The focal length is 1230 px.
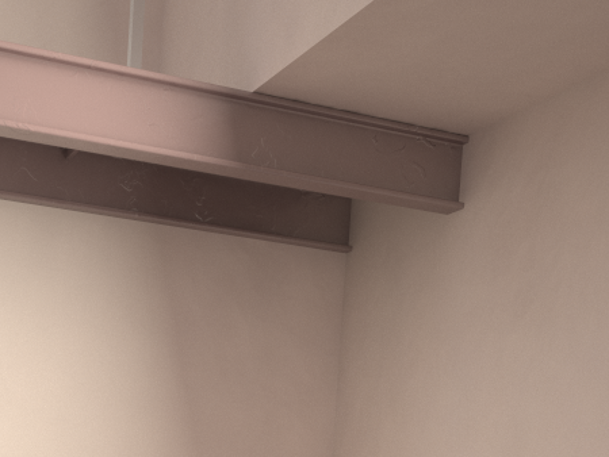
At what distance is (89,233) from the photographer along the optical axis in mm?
4037

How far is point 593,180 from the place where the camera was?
10.6 ft

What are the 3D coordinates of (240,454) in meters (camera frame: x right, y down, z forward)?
(-0.21, 0.74, 4.11)

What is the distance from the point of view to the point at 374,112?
144 inches

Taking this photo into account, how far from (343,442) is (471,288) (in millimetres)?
845

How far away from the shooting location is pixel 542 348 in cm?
329

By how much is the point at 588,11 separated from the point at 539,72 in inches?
14.4

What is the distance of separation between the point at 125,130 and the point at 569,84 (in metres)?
1.14

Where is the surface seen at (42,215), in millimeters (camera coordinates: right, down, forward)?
(-819, -41, 3978)

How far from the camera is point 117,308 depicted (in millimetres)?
4026

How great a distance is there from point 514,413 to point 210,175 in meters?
1.41

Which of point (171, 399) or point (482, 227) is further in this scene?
point (171, 399)

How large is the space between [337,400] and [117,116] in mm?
1389

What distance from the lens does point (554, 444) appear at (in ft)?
10.4

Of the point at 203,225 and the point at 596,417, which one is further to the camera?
the point at 203,225

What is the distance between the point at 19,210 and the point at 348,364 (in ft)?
3.93

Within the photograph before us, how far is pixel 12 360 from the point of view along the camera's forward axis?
3848 millimetres

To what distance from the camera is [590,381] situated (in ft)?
10.1

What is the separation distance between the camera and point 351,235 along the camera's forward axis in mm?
4407

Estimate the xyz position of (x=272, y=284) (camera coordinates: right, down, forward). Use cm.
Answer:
(-11, 19, 428)

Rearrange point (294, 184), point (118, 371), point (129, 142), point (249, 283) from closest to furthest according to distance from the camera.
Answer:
1. point (129, 142)
2. point (294, 184)
3. point (118, 371)
4. point (249, 283)

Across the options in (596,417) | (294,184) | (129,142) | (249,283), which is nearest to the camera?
(596,417)
